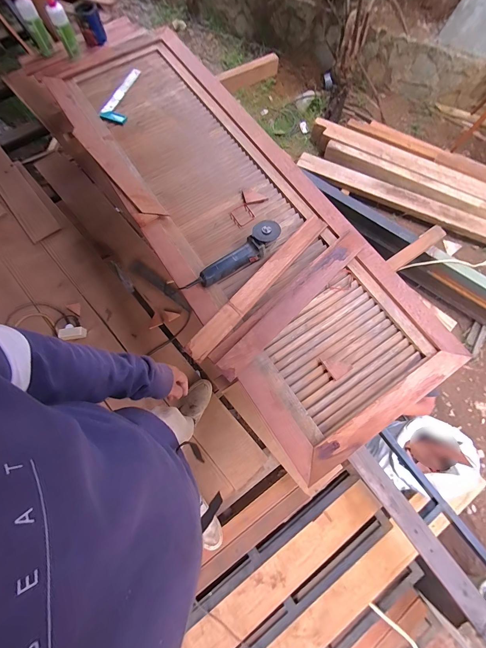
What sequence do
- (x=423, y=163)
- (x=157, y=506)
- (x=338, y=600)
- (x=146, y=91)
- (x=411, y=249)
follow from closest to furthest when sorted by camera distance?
1. (x=157, y=506)
2. (x=411, y=249)
3. (x=146, y=91)
4. (x=338, y=600)
5. (x=423, y=163)

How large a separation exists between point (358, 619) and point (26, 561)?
1.869 metres

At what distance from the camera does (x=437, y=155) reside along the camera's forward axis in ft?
6.800

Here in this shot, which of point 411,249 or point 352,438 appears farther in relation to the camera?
point 411,249

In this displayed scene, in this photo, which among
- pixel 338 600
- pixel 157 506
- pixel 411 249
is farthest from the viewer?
pixel 338 600

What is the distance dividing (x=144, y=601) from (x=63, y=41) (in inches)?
76.59

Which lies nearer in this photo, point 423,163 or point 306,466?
point 306,466

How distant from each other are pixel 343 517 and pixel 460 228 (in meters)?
2.057

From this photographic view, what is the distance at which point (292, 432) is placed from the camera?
781 mm

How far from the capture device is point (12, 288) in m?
1.518

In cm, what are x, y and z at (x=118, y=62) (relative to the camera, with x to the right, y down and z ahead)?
(-51.2, -107.6, 115.2)

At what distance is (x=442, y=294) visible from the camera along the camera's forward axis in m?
2.006

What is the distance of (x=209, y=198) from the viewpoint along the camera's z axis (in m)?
1.009

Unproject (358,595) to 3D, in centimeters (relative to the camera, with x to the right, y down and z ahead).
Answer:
(54.2, 127.3, 138.9)

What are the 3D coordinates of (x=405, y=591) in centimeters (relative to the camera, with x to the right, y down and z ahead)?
(77.9, 128.3, 141.6)

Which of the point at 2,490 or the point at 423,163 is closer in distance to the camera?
the point at 2,490

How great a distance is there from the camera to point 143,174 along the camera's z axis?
105.0 centimetres

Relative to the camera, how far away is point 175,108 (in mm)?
1119

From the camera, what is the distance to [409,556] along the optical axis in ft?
4.675

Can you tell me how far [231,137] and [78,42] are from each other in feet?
2.994

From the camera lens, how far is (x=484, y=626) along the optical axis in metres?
1.064

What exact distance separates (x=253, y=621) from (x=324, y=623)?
354mm

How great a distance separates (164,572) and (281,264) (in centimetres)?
77.9
